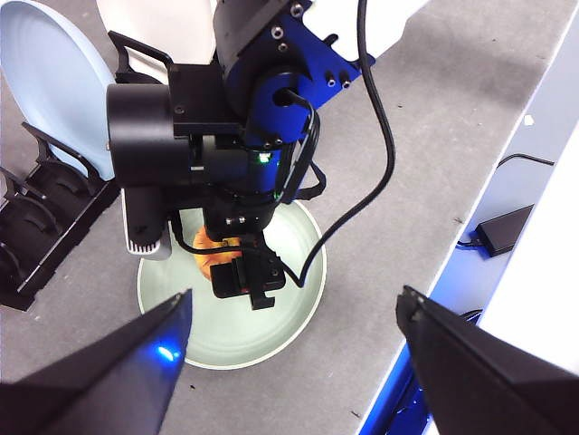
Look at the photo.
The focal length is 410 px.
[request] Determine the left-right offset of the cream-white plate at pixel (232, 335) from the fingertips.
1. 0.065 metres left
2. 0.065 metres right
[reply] 1
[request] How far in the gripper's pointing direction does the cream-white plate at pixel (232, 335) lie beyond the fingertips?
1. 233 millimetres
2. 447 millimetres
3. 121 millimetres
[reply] 1
